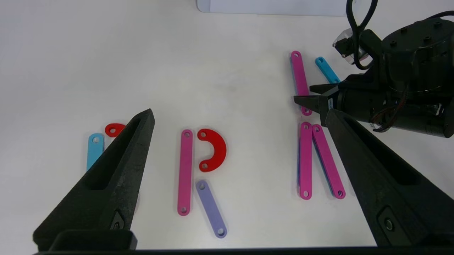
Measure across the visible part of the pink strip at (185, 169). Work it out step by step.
Actual size ≈ 12.9 cm
Edges: (183, 215), (187, 129)
Apparent size = √((187 - 183)² + (215 - 129)²) = 86 px
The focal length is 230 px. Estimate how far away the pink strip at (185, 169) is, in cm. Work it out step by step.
Depth = focal length · actual size / apparent size = 230 · 12.9 / 86 = 34.5 cm
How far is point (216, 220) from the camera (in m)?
0.334
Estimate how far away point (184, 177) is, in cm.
34.4
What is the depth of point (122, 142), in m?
0.097
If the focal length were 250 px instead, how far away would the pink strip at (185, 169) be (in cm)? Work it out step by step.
Depth = focal length · actual size / apparent size = 250 · 12.9 / 86 = 37.5 cm
